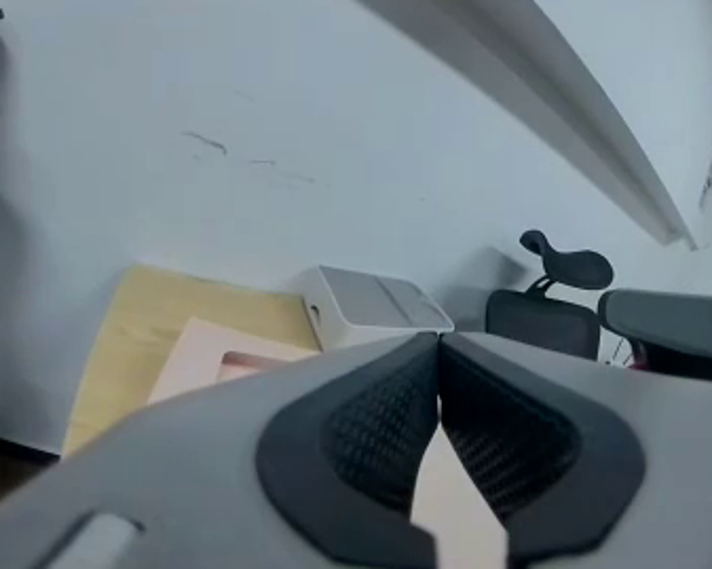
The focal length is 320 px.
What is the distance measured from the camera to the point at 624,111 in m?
0.619

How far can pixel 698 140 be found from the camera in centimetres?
98.1

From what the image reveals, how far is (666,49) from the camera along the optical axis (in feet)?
1.873

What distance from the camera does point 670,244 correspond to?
1720 mm

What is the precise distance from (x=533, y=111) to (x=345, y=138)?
1.849 feet

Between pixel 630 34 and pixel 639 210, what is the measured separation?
1095 millimetres

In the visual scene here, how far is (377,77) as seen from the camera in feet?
1.790

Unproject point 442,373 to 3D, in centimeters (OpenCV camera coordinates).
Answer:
(2.8, 3.1, 11.0)

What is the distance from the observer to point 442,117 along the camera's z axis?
63.4 centimetres

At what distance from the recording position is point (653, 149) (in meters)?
0.785

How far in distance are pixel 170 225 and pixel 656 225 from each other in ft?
7.763

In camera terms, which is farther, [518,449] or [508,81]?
[508,81]

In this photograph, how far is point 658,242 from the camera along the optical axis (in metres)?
1.555

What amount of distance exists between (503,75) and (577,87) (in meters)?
0.242

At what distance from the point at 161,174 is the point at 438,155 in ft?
1.898

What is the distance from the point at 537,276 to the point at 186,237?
110.0cm

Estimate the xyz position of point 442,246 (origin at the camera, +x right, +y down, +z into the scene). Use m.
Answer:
(0.229, -0.096, 0.831)

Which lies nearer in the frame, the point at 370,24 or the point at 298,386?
the point at 298,386

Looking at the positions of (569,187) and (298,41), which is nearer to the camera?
(298,41)

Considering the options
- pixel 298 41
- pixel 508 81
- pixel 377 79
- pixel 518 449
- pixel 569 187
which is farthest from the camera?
pixel 569 187

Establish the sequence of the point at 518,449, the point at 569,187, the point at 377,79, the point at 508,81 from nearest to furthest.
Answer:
the point at 518,449
the point at 377,79
the point at 508,81
the point at 569,187

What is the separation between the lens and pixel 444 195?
2.459 ft

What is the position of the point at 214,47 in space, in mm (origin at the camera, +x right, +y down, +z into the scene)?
(-268, -375, 443)
